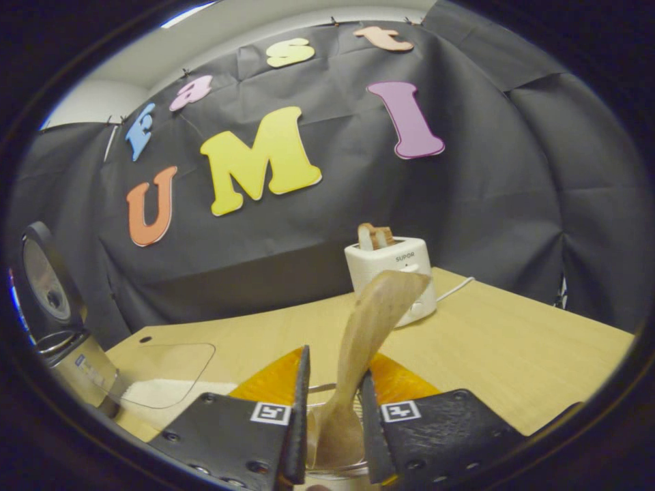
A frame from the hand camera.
Say how far the white toaster at (393, 262) is from the spot at pixel (254, 325). Round it. 17 inches.
Calculate the distance from the spot at pixel (437, 213) to the spot at pixel (274, 175). Round it. 18 inches.
How far is the white toaster at (393, 262) from where the picture was taken? Round it. 14 inches.
Find the depth of the spot at pixel (421, 154). Round it. 20 inches.
Does the camera see the spot at pixel (254, 325) from a shorter distance than the spot at pixel (212, 347)? Write 1 for yes and 0 for no. 0
From the spot at pixel (212, 347), how far is the spot at pixel (421, 154)? Round it. 31 inches.
If I'm looking through this camera, how far away is the spot at pixel (344, 279)? Round it. 25 inches.
Can you measure the spot at pixel (344, 279) to the spot at pixel (222, 297)? Round it. 16 inches.
